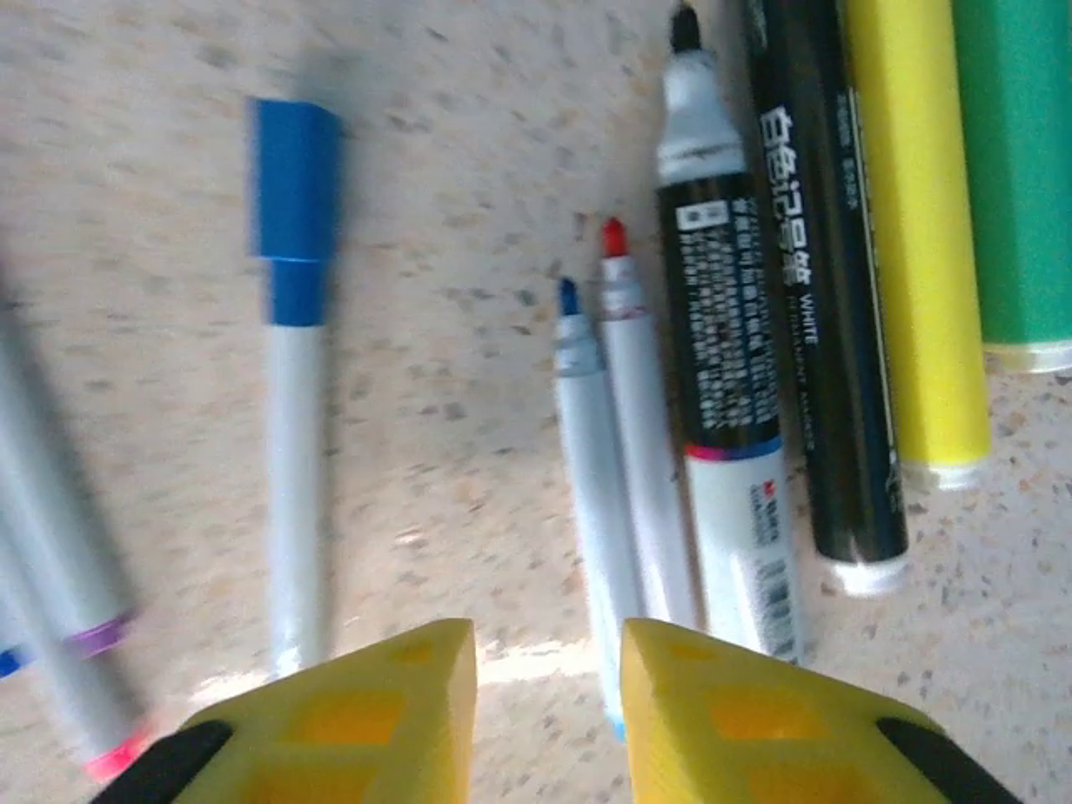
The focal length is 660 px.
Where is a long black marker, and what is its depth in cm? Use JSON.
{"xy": [801, 87], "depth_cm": 9.5}
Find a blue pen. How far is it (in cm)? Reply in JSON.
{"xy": [295, 134], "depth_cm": 10.0}
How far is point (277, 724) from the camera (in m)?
0.06
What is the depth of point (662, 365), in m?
0.12
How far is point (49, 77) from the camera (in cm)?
11.1
